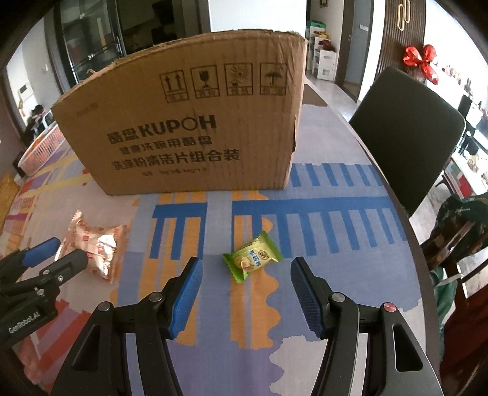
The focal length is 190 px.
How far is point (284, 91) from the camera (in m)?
0.102
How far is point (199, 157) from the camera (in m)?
0.155
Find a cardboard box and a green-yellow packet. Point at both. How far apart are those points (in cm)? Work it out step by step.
Cardboard box: at (204, 111), depth ≈ 11.6 cm
Green-yellow packet: at (256, 253), depth ≈ 14.6 cm
Offset in the image plane ≈ 11.0 cm
Depth offset = 14.6 − 11.6 = 3.0 cm
Total distance = √(offset in the image plane² + depth offset²) = √(11.0² + 3.0²) = 11.4 cm
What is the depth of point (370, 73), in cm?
145.8
